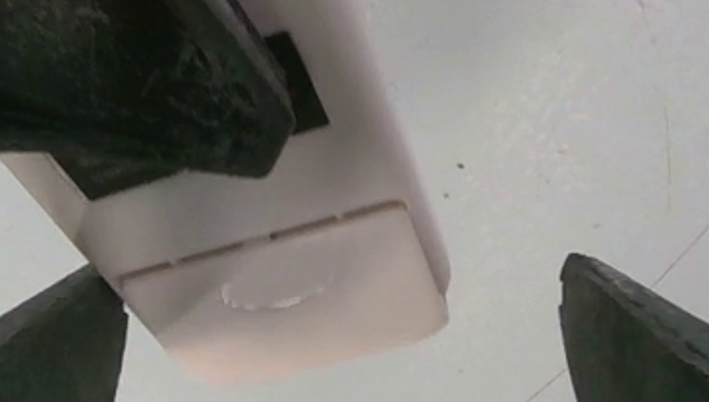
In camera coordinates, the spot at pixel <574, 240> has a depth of 275 mm.
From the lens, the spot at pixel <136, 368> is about 309 mm away.
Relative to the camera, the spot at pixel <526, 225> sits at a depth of 274 mm.
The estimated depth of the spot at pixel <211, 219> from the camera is 123 mm.
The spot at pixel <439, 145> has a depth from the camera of 268 mm.
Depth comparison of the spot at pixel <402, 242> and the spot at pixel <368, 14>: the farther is the spot at pixel <368, 14>.
